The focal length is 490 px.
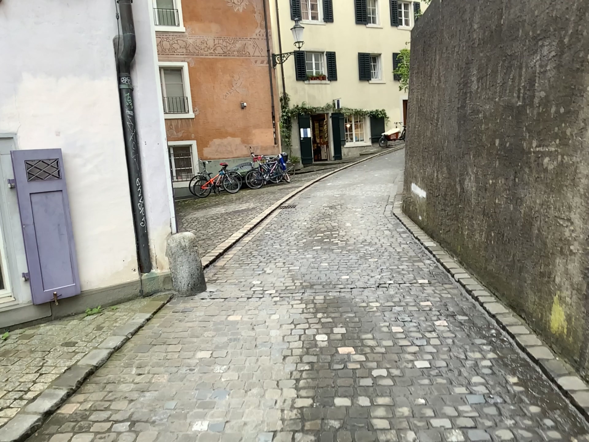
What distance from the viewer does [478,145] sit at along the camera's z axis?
433 centimetres

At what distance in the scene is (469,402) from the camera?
99.7 inches

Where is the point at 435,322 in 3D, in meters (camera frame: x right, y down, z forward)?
(1.05, 0.73, 3.53)

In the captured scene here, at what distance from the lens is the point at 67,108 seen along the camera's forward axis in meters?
3.84

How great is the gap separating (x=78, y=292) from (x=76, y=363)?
3.20ft

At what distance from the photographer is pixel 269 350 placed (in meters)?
3.26

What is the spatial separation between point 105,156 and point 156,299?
1.27m

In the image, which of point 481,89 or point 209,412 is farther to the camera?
point 481,89

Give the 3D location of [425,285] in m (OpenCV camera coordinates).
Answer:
(1.22, 0.57, 4.38)

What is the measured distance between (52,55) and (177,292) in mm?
2149

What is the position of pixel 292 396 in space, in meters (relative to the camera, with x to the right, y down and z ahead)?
(0.01, 0.96, 2.69)

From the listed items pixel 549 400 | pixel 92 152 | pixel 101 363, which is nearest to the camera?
pixel 549 400

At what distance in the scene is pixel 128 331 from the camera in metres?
3.56

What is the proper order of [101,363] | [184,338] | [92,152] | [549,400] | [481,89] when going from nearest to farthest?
[549,400], [101,363], [184,338], [92,152], [481,89]

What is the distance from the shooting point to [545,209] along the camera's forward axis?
3072mm

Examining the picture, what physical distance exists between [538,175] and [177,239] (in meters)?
2.92

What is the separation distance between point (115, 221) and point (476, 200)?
3145 mm

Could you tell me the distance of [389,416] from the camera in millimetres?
2455

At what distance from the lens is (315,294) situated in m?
4.28

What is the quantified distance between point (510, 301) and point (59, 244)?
3412 millimetres

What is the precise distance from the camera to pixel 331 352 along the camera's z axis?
3.19 metres

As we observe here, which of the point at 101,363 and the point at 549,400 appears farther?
the point at 101,363
